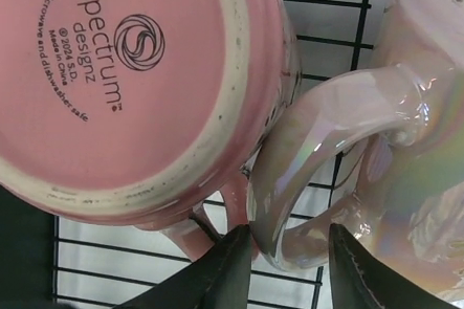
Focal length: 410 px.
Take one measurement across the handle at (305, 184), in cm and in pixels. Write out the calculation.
Real size ≈ 6.9 cm
Edge pixels: (258, 248), (394, 66)
Size in the image = sqrt((394 - 258)^2 + (248 - 66)^2) = 227 px
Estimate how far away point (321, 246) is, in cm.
15.0
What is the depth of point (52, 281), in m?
0.233
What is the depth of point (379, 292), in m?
0.085
